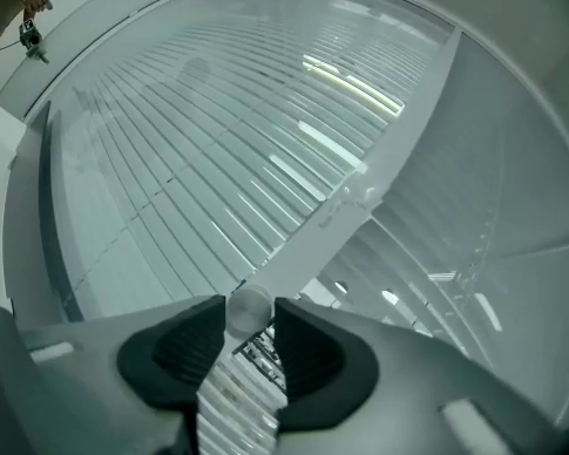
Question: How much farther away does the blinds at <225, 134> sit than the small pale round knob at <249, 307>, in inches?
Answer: 2.9in

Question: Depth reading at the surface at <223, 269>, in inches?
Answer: 6.5in

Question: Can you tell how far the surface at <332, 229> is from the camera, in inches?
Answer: 5.6in

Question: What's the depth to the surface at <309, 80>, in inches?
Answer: 8.0in

